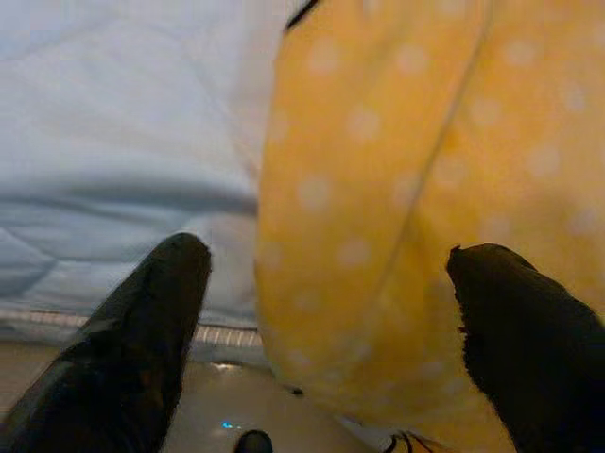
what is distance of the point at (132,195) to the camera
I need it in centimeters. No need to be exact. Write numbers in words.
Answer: fifteen centimetres
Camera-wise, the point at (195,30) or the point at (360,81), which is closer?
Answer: the point at (360,81)
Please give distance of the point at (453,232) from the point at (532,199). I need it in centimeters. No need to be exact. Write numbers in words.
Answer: three centimetres
